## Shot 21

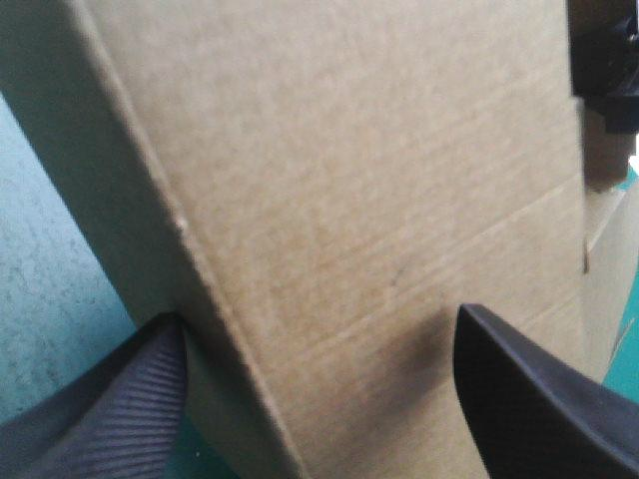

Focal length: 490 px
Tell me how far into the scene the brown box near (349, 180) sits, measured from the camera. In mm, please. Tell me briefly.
The camera is 101 mm from the brown box near (349, 180).
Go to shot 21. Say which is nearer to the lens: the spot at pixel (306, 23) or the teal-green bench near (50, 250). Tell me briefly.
It's the spot at pixel (306, 23).
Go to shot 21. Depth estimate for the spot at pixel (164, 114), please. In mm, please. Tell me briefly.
It's about 79 mm away.
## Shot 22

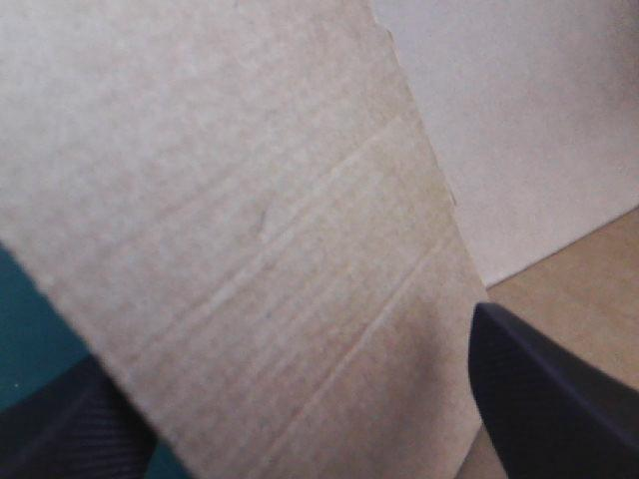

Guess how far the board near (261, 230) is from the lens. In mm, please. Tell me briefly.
97 mm from the camera.
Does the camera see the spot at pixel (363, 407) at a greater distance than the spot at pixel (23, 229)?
Yes
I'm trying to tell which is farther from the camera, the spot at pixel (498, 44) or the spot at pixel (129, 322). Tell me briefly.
The spot at pixel (498, 44), it's more distant.
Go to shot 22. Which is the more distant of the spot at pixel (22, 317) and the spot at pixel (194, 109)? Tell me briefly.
The spot at pixel (22, 317) lies farther out.
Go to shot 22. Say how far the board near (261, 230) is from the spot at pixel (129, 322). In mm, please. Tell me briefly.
roughly 30 mm
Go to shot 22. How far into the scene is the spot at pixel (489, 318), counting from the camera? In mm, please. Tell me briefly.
It's roughly 107 mm from the lens.
